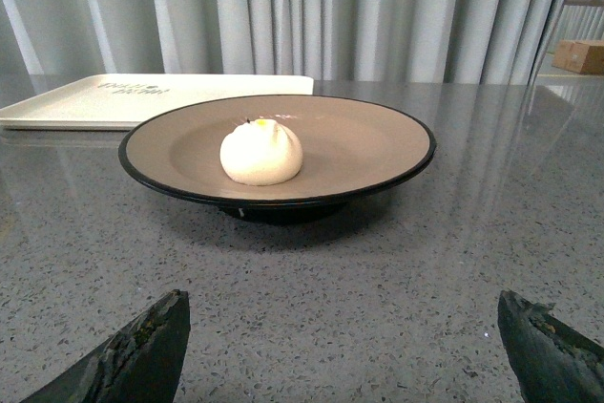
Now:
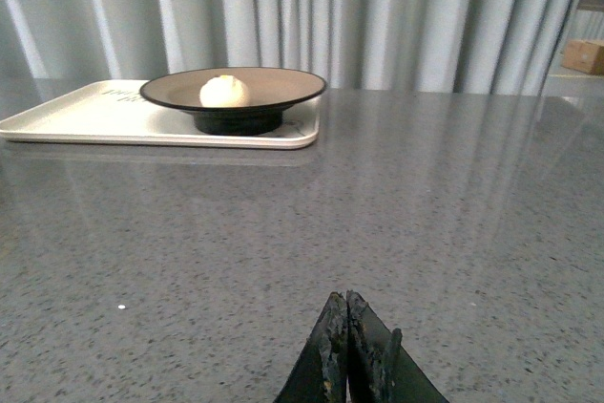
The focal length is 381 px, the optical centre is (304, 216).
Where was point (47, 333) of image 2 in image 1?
[48, 292]
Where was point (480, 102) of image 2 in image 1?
[470, 91]
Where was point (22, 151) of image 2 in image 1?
[19, 138]
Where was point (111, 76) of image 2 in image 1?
[106, 72]
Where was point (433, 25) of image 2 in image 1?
[423, 17]
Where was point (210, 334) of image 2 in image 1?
[207, 291]
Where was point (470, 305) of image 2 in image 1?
[459, 263]
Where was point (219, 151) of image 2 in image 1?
hidden
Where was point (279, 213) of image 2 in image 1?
hidden
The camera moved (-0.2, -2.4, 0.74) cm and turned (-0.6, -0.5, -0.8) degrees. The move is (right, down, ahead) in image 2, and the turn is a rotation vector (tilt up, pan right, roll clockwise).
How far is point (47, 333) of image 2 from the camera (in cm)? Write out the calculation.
Match in image 1: (48, 292)
Lens distortion: small
Without the rotation = (48, 292) rotated by (0.6, 0.5, 0.8) degrees = (52, 284)
Shift in y = 284 - 333 = -49 px
Pixels from centre = 284 - 216 = 68 px
Depth = (focal length * move down - pixels from centre * move ahead) / shift = (381 * (-2.4) - 68 * 0.74) / (-49) = (-914.4 - 50.32) / (-49) = -964.72 / (-49) = 19.7 cm
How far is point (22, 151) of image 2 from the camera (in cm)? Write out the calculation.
Match in image 1: (19, 138)
Lens distortion: small
Without the rotation = (19, 138) rotated by (0.6, 0.5, 0.8) degrees = (25, 130)
Shift in y = 130 - 151 = -21 px
Pixels from centre = 130 - 216 = -86 px
Depth = (focal length * move down - pixels from centre * move ahead) / shift = (381 * (-2.4) - (-86) * 0.74) / (-21) = (-914.4 - (-63.64)) / (-21) = -850.76 / (-21) = 40.5 cm
